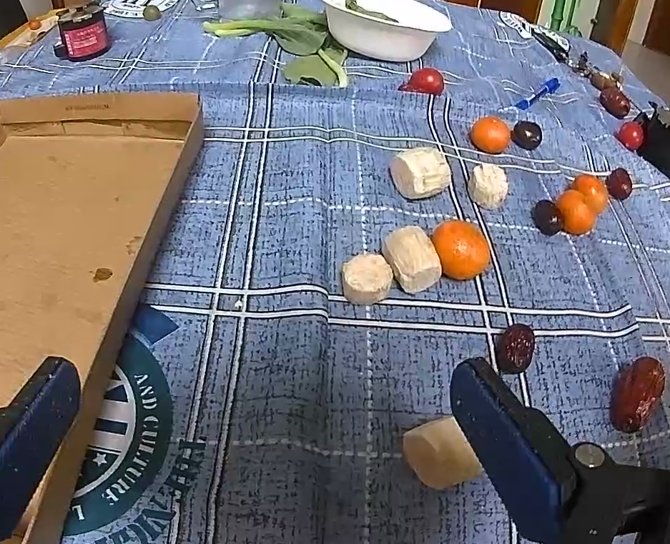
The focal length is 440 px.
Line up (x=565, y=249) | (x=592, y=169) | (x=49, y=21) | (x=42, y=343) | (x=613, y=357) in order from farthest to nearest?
(x=49, y=21) > (x=592, y=169) > (x=565, y=249) > (x=613, y=357) > (x=42, y=343)

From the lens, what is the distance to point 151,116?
29.3cm

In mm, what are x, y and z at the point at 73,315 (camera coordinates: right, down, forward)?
(-139, 26, 206)

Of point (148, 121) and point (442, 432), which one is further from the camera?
point (148, 121)

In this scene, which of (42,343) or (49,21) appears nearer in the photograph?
(42,343)

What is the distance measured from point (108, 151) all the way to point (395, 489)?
0.302 m

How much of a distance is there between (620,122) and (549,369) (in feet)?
1.218

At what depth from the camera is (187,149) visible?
0.859ft

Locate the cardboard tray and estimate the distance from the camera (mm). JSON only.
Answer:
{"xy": [4, 251], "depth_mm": 224}

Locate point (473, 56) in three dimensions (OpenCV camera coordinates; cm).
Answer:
(17.5, -25.1, 46.4)

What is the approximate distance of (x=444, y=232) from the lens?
9.53 inches

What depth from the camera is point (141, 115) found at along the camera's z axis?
29.3cm

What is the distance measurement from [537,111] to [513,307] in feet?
0.863

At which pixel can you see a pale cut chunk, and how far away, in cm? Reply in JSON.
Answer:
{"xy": [440, 455], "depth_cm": 16.6}

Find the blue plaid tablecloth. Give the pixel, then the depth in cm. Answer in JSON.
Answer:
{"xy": [304, 522], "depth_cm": 16.3}

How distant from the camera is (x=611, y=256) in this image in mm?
283

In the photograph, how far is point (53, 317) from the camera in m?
0.203

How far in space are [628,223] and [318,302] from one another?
275 mm

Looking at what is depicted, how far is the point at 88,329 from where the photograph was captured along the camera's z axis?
0.203 metres

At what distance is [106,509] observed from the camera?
0.152m
